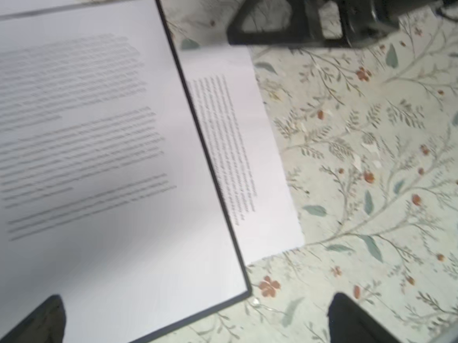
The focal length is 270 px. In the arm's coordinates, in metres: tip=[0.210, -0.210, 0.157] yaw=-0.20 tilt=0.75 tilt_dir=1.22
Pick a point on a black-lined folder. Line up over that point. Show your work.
Black-lined folder: at (91, 215)
Spot straight below the gripper: (168, 267)
Gap right in the picture ≈ -0.069 m
Gap up in the picture ≈ 0.042 m
Picture right, in the arm's axes = (cos(yaw), sin(yaw)) = (cos(-0.20), sin(-0.20)) = (0.980, -0.199)
Picture up, in the arm's axes = (-sin(yaw), cos(yaw)) = (0.199, 0.980)
Move = gap right · picture right + gap up · picture up = -0.069 · (0.980, -0.199) + 0.042 · (0.199, 0.980) = (-0.059, 0.055) m
Target = tip + move = (0.210, -0.210) + (-0.059, 0.055) = (0.151, -0.155) m
Distance to move = √((-0.059)² + 0.055²) = 0.081 m
Lined up to begin with (within 0.02 m)? 0.081 ≥ 0.02, so no
